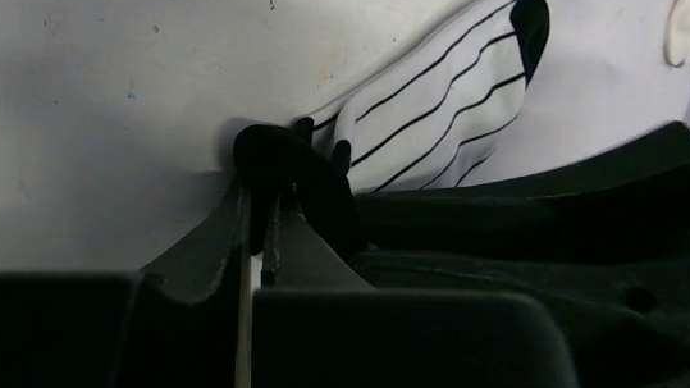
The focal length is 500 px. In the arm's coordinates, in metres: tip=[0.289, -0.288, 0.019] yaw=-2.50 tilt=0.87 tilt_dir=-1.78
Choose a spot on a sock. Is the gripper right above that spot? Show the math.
Sock: at (423, 124)
Spot straight below the gripper: (247, 178)
Gap right in the image ≈ 0.081 m
Gap up in the image ≈ 0.002 m
Image right, in the arm's axes = (cos(yaw), sin(yaw)) = (cos(-2.50), sin(-2.50)) = (-0.801, -0.598)
Image up, in the arm's axes = (-sin(yaw), cos(yaw)) = (0.598, -0.801)
Move = gap right × image right + gap up × image up = 0.081 × (-0.801, -0.598) + 0.002 × (0.598, -0.801) = (-0.064, -0.050) m
Target = tip + move = (0.289, -0.288) + (-0.064, -0.050) = (0.225, -0.338) m
Distance to move = √((-0.064)² + (-0.050)²) = 0.081 m
Lined up (within 0.02 m)? 0.081 ≥ 0.02, so no
